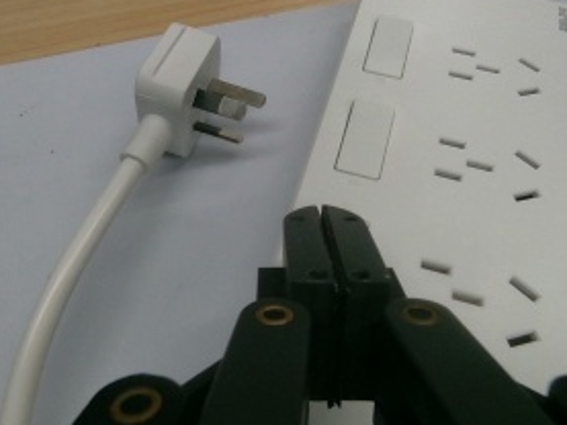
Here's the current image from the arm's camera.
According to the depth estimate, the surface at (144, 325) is 13.4 cm from the camera.
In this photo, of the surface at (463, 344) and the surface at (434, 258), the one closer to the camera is the surface at (463, 344).
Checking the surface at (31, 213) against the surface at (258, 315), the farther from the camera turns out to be the surface at (31, 213).
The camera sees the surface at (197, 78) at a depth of 14.5 cm.
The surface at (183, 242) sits 14.9 cm from the camera.
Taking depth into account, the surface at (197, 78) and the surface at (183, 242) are 5.4 cm apart.
